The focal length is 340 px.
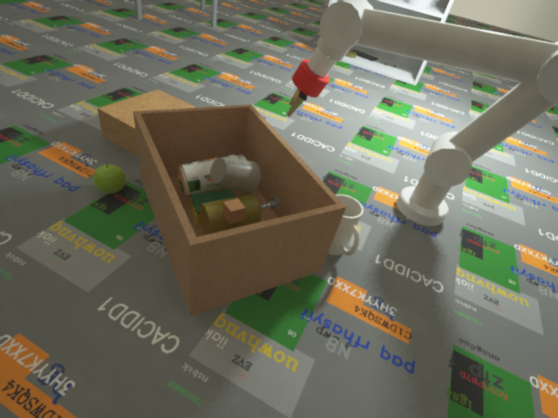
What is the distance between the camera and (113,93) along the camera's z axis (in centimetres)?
107.2

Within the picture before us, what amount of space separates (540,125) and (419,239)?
1241 mm

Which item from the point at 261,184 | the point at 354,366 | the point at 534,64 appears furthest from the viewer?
the point at 261,184

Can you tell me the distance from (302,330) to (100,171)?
0.51 m

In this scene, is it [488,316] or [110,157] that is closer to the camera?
[488,316]

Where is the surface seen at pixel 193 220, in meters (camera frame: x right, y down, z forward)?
(-0.178, 0.025, 0.704)

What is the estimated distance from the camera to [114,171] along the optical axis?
0.70 meters

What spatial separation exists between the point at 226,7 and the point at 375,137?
67.32 inches

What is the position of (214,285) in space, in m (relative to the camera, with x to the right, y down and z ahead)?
(-0.101, 0.118, 0.520)

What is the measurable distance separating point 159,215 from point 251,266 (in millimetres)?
224

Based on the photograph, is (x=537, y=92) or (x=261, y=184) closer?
(x=537, y=92)

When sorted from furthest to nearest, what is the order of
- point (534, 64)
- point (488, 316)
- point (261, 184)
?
point (261, 184) > point (488, 316) > point (534, 64)

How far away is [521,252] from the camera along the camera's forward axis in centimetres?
81.9

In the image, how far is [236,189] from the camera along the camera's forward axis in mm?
658

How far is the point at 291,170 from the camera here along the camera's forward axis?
2.174 ft

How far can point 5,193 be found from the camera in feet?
2.21

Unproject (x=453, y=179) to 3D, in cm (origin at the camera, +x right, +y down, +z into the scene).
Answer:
(38.6, -6.5, 74.2)

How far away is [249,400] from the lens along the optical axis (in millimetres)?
467

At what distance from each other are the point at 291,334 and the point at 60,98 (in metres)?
0.96

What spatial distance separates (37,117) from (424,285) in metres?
1.05

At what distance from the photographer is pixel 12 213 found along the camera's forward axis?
64.0 cm

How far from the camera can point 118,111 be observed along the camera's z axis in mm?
835

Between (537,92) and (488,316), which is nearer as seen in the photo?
(537,92)
